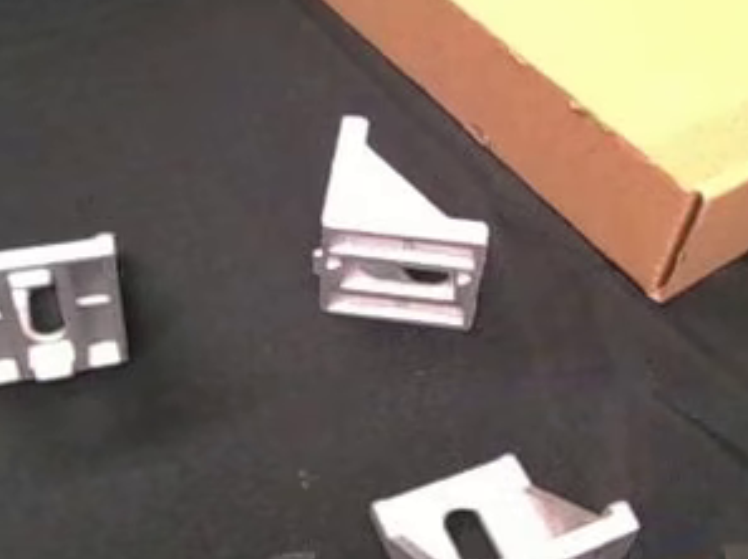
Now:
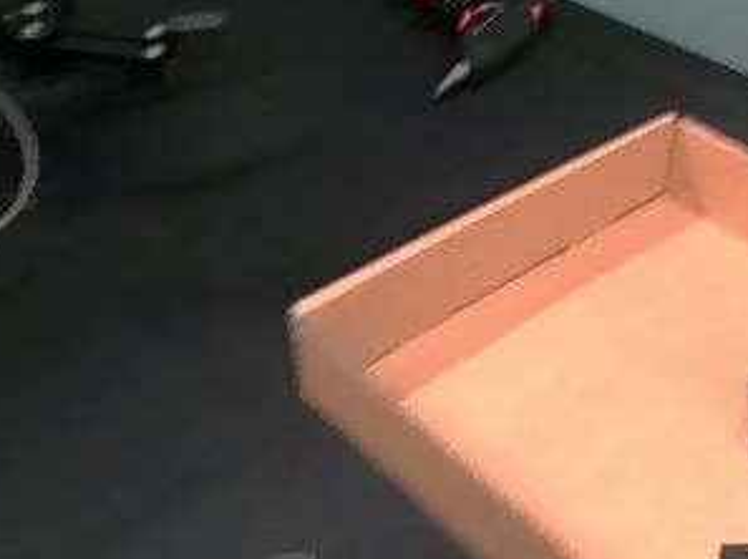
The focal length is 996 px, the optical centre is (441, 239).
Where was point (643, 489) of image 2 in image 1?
[585, 68]
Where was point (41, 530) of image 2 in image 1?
[21, 23]
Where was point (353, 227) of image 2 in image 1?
out of view
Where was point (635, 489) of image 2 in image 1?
[578, 67]
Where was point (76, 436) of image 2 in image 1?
out of view
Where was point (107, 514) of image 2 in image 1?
[84, 21]
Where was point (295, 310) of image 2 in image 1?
out of view
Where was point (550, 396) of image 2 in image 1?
out of view
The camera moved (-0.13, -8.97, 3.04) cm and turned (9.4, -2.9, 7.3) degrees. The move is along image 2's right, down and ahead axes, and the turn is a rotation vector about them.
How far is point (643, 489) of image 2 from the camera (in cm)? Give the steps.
Match in image 1: (585, 68)
Lens distortion: small
Without the rotation = (585, 68) rotated by (-9.4, 2.9, -7.3) degrees = (622, 212)
Parallax in y = 212 − 489 = -277 px
Pixels from centre = 212 − 239 = -27 px
Depth = (focal length × move down − pixels from centre × move ahead) ÷ parallax = (996 × (-8.97) − (-27) × 3.04) ÷ (-277) = (-8934.12 − (-82.08)) ÷ (-277) = -8852.04 ÷ (-277) = 32.0 cm
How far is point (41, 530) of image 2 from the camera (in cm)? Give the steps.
Match in image 1: (21, 23)
Lens distortion: small
Without the rotation = (21, 23) rotated by (-9.4, 2.9, -7.3) degrees = (73, 241)
Parallax in y = 241 − 530 = -289 px
Pixels from centre = 241 − 239 = 2 px
Depth = (focal length × move down − pixels from centre × move ahead) ÷ parallax = (996 × (-8.97) − 2 × 3.04) ÷ (-289) = (-8934.12 − 6.08) ÷ (-289) = -8940.2 ÷ (-289) = 30.9 cm
